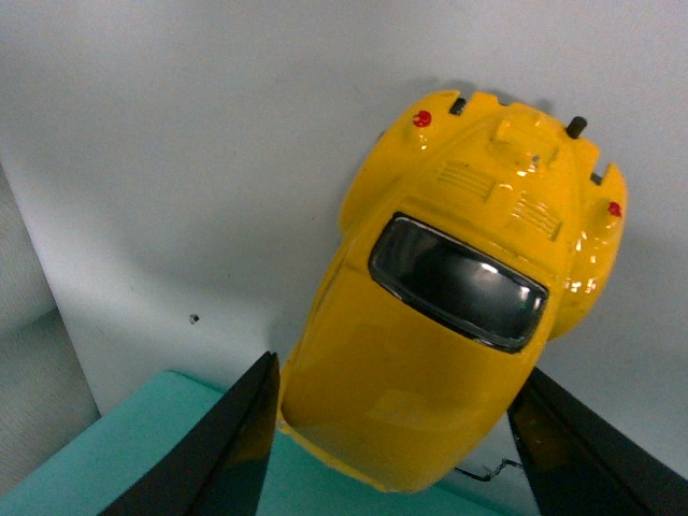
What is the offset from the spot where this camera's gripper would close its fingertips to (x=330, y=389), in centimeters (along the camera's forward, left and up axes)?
(-2.4, 1.1, -0.1)

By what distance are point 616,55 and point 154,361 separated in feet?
0.572

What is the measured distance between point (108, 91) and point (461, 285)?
0.353 ft

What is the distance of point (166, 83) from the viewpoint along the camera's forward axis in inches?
4.22

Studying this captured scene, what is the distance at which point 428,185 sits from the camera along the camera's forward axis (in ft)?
0.227

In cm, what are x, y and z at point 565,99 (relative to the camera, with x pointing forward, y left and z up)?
(7.9, -4.1, 3.1)

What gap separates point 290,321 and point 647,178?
9.6 centimetres

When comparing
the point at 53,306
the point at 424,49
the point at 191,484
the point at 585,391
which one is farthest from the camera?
the point at 53,306

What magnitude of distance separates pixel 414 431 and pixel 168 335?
115 millimetres

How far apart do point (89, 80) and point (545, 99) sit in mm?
114

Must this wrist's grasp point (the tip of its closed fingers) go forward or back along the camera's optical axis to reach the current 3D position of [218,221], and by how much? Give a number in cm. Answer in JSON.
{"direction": "forward", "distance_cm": 2.1}

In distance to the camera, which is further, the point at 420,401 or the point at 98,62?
the point at 98,62

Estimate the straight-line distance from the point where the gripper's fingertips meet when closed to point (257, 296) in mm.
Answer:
48

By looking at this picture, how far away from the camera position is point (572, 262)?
68mm

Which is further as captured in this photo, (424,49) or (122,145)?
(122,145)

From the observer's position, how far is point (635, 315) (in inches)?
3.65

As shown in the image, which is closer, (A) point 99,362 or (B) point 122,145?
(B) point 122,145

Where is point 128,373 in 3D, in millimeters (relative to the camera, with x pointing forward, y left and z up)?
(184, 93, -47)

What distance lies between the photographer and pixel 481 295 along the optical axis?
0.215ft

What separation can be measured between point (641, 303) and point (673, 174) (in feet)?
0.092

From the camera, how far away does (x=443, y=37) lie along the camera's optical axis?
8.0 centimetres

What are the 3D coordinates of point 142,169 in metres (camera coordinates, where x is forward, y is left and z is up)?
(0.124, 0.058, 0.028)

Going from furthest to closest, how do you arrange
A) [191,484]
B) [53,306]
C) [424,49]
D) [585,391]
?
1. [53,306]
2. [585,391]
3. [424,49]
4. [191,484]

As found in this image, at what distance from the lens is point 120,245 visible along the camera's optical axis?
0.144m

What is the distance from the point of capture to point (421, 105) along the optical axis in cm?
7.5

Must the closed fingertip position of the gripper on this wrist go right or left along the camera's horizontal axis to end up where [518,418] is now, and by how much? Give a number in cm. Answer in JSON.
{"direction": "right", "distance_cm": 2.8}

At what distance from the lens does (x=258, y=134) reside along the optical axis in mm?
105
